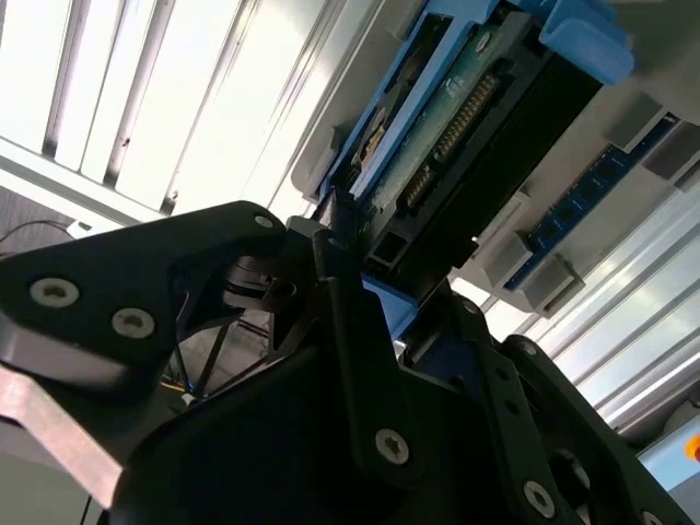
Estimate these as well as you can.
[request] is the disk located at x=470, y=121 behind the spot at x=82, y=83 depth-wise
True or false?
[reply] False.
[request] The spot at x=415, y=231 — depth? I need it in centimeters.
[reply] 11.8 centimeters.
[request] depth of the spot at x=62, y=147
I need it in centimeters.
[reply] 27.8 centimeters.
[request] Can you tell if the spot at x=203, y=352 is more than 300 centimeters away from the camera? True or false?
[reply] False.
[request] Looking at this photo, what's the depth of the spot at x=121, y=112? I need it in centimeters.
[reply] 26.5 centimeters.
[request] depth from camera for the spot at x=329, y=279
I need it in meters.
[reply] 0.096 meters.
